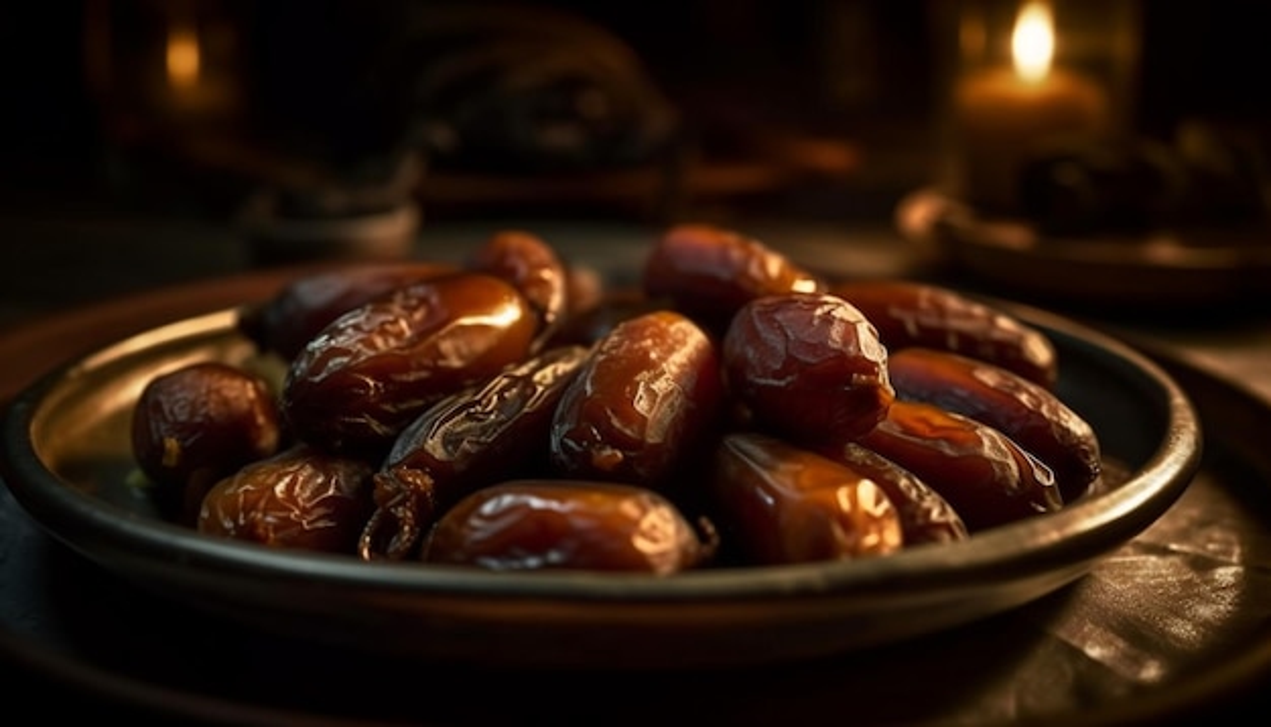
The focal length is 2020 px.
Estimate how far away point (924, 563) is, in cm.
28.2
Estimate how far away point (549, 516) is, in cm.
30.1
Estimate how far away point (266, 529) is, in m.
0.32
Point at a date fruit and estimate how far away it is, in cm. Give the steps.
Position in the image: (567, 529)
Endpoints: (435, 526), (709, 533)
Size in pixels = √((709 - 435)² + (533 - 526)²) = 274 px
Actual size ≈ 4.1 cm
Distance from the camera = focal length × actual size / size in pixels = 2020 × 4.1 / 274 = 30.2 cm
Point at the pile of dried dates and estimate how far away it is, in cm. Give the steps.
Position in the image: (612, 411)
Endpoints: (132, 419), (1075, 419)
Size in pixels = 1075 - 132 = 943 px
Actual size ≈ 15.9 cm
Distance from the camera = focal length × actual size / size in pixels = 2020 × 15.9 / 943 = 34.1 cm
